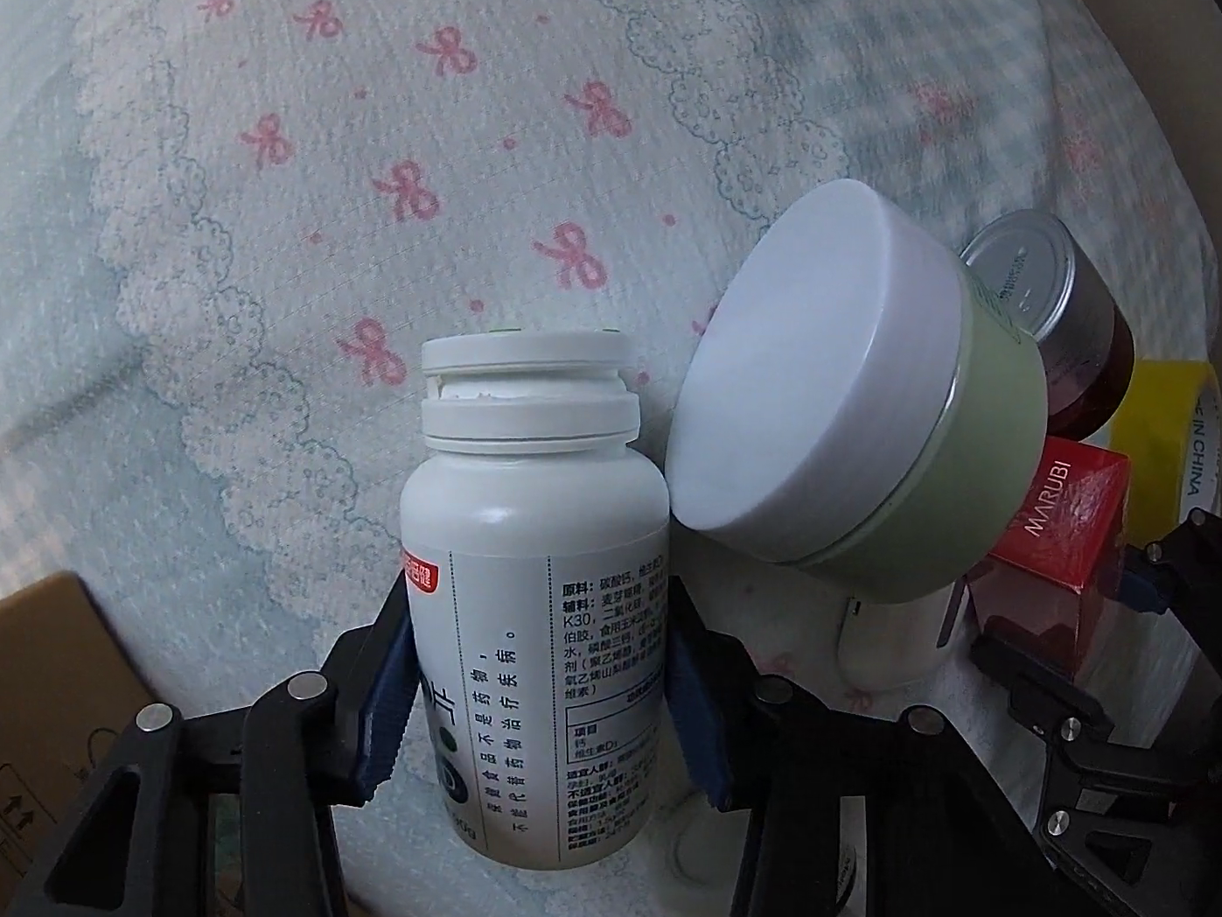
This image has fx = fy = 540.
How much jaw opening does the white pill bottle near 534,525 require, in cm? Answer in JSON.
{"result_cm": 4.4}
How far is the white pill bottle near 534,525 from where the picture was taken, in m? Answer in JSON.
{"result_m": 0.076}
